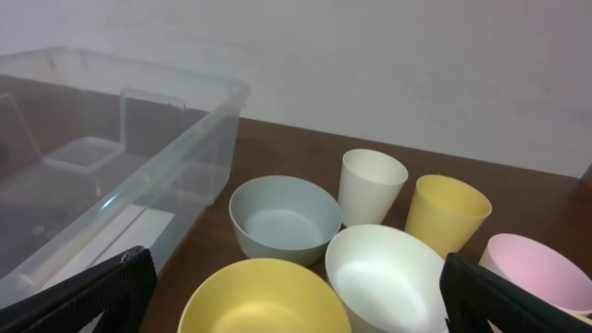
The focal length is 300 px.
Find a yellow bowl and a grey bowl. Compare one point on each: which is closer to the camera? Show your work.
Yellow bowl: pixel (264, 296), depth ≈ 26.2 cm
Grey bowl: pixel (284, 211), depth ≈ 38.0 cm
Comparison: 26.2 < 38.0
Answer: yellow bowl
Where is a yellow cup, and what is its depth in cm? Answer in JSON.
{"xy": [449, 223], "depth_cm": 29.6}
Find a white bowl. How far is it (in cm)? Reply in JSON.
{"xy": [385, 266], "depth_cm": 31.8}
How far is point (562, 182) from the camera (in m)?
0.580
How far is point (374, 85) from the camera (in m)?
0.563
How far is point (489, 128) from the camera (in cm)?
57.9
